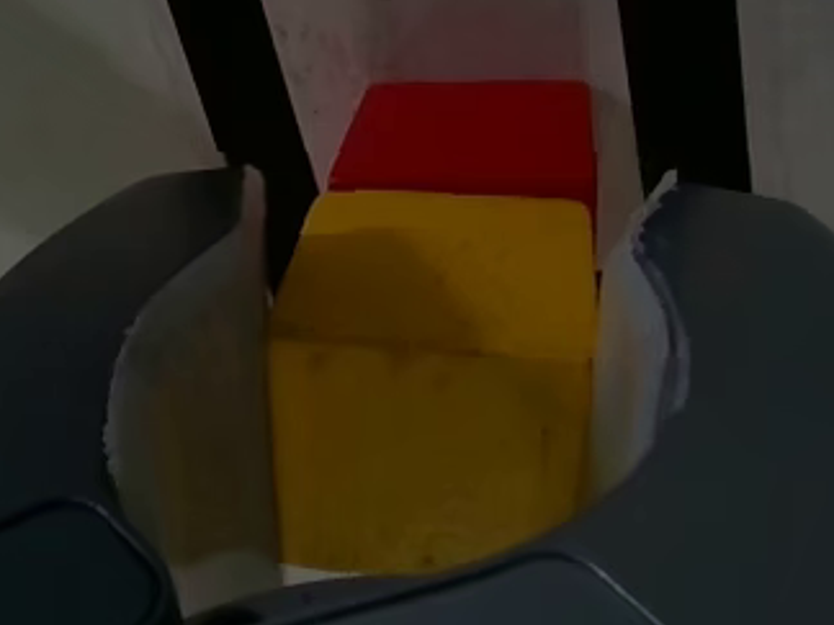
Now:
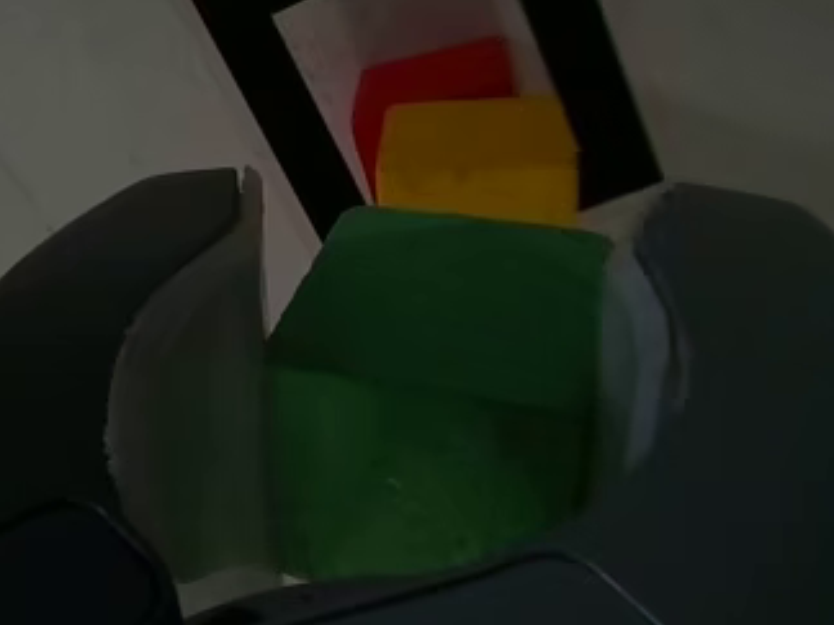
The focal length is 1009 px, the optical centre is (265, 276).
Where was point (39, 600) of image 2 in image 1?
on the gripper
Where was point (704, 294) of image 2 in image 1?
on the gripper
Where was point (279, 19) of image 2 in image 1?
out of view
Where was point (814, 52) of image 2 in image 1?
out of view
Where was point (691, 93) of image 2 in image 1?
out of view
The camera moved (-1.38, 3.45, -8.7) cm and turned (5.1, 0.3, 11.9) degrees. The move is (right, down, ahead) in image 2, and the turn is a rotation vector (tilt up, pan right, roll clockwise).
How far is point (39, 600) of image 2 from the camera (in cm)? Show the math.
Match in image 1: it moves with the camera, so can't triangulate
Depth ≈ 6.7 cm
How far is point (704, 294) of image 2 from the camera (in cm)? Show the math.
Match in image 1: it moves with the camera, so can't triangulate
Depth ≈ 8.0 cm
